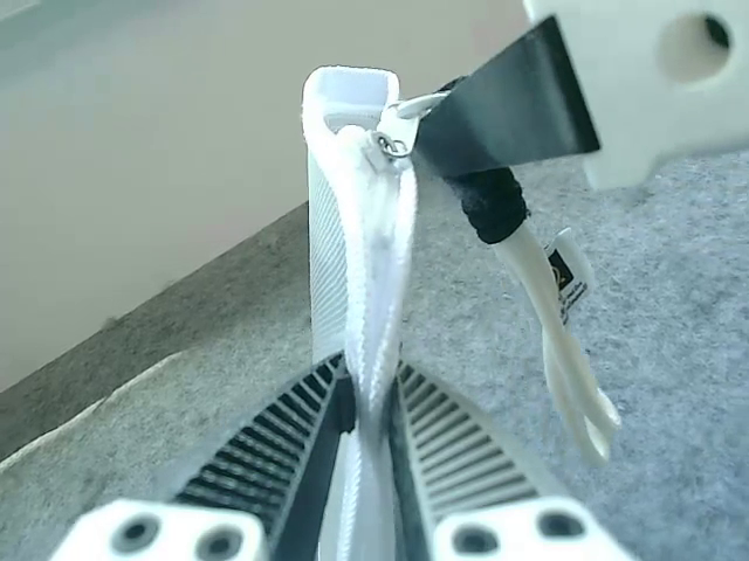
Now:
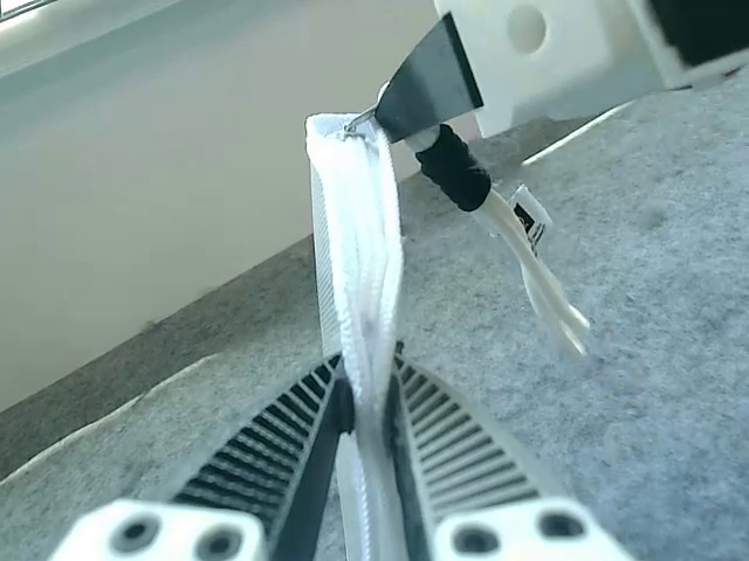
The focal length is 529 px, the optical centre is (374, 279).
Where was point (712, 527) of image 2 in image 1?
[708, 534]
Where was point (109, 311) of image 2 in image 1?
[64, 309]
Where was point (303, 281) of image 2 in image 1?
[272, 270]
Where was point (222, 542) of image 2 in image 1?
on the gripper
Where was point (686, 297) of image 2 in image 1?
[674, 280]
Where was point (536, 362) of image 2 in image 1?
[519, 355]
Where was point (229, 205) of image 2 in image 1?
[189, 190]
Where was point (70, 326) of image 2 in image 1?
[23, 327]
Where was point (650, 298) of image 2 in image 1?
[636, 281]
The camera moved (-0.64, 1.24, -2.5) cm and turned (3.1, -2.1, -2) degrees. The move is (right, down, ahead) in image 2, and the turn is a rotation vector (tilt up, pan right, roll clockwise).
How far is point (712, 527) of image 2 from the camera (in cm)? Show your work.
Match in image 1: (708, 534)
Lens distortion: small
Corrected for the turn = (708, 534) rotated by (-3.1, 2.1, 2) degrees = (736, 590)
Disparity in y = 590 - 527 = 63 px
Pixels from centre = 590 - 279 = 311 px
Depth = (focal length * move down - pixels from centre * move ahead) / disparity = (529 * 1.24 - 311 * (-2.5)) / 63 = (655.96 - (-777.5)) / 63 = 1433.46 / 63 = 22.8 cm
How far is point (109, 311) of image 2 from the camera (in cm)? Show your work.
Match in image 1: (64, 309)
Lens distortion: small
Corrected for the turn = (64, 309) rotated by (-3.1, 2.1, 2) degrees = (87, 327)
Disparity in x = 87 - 109 = -22 px
Pixels from centre = 87 - 374 = -287 px
Depth = (focal length * move right - pixels from centre * move ahead) / disparity = (529 * (-0.64) - (-287) * (-2.5)) / (-22) = (-338.56 - 717.5) / (-22) = -1056.06 / (-22) = 48.0 cm
